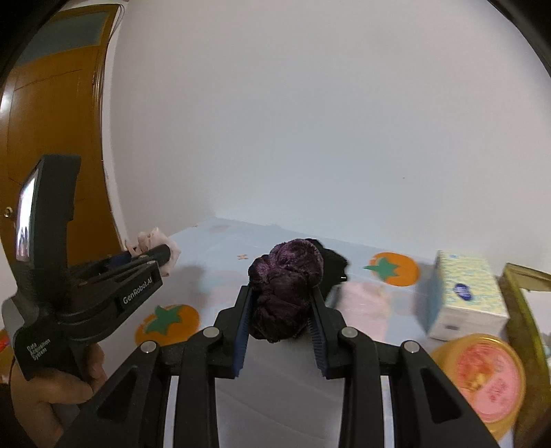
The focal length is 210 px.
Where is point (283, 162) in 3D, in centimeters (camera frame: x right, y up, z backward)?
(1.3, 14.6, -39.8)

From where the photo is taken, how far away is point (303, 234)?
1.409 ft

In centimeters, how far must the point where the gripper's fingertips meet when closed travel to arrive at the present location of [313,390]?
9.7

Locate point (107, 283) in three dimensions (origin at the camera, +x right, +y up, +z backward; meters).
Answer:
(-0.099, -0.027, -0.092)

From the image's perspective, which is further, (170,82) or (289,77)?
(170,82)

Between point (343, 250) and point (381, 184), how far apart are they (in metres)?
0.13

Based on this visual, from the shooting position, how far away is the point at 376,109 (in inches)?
10.36

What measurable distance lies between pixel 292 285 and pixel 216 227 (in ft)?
1.38

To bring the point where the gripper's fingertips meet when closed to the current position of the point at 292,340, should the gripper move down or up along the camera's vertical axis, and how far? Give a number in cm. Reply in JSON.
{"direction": "down", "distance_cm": 6.8}

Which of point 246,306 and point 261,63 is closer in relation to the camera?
point 246,306

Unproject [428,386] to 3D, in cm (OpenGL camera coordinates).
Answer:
(5.2, -5.1, -4.4)

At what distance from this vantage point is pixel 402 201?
303 mm

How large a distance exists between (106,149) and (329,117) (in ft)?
4.53

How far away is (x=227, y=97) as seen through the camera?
0.40 metres

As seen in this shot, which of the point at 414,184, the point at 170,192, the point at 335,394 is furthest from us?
the point at 170,192

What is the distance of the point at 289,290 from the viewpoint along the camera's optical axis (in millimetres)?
101

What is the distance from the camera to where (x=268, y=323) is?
0.324ft

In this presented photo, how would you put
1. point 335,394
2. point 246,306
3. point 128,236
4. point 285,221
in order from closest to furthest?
point 246,306, point 335,394, point 285,221, point 128,236

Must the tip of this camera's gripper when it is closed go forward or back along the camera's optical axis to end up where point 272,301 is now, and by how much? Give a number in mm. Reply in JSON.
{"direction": "back", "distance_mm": 28}

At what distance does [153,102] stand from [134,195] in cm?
53.7

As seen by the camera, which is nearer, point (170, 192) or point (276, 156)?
point (276, 156)

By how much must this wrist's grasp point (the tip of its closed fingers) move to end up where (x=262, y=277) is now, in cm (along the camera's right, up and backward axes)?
(-0.9, 1.5, 2.0)

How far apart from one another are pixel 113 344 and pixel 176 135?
579 mm

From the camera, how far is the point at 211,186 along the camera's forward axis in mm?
539

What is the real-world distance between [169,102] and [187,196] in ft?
1.05

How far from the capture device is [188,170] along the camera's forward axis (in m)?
0.56

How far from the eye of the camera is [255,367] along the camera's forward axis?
0.17 m
